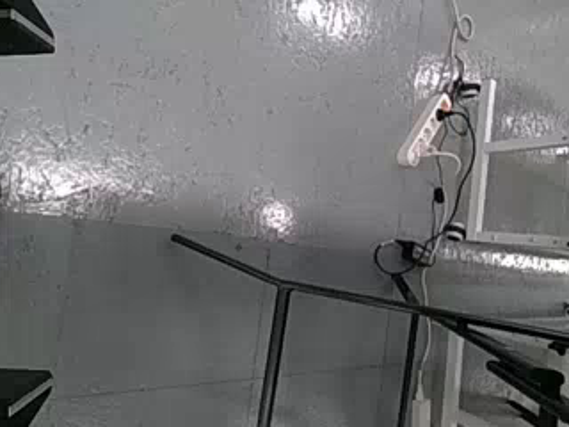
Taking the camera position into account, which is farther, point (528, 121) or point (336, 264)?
point (528, 121)

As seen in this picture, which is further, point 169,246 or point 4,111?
point 169,246

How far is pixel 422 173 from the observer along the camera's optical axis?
1160 millimetres

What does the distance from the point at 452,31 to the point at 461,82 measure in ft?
0.55

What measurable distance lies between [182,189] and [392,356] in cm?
76.3

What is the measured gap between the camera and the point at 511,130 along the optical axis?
1.47 m

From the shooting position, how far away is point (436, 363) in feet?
3.99

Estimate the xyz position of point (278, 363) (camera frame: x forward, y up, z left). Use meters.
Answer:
(0.619, -0.242, 0.011)

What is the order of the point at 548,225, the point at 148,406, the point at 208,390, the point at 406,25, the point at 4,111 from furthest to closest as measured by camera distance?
the point at 548,225 > the point at 406,25 > the point at 208,390 > the point at 148,406 > the point at 4,111

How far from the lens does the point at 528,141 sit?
1086mm

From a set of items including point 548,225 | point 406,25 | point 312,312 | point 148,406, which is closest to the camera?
point 148,406

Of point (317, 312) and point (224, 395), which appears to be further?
point (317, 312)

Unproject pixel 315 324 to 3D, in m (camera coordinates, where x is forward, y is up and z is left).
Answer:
(0.932, -0.266, -0.072)

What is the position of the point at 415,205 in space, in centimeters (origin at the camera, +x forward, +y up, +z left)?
(114.5, 2.3, -37.2)

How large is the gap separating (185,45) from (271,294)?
54.4 cm

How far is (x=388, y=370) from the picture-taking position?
43.12 inches

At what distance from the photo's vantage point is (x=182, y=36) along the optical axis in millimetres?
717

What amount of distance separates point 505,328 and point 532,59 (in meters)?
1.40

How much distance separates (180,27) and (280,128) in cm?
28.9

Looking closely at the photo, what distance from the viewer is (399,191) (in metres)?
1.10

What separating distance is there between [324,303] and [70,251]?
585mm

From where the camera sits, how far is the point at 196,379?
75.0cm

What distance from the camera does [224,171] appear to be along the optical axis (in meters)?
0.78
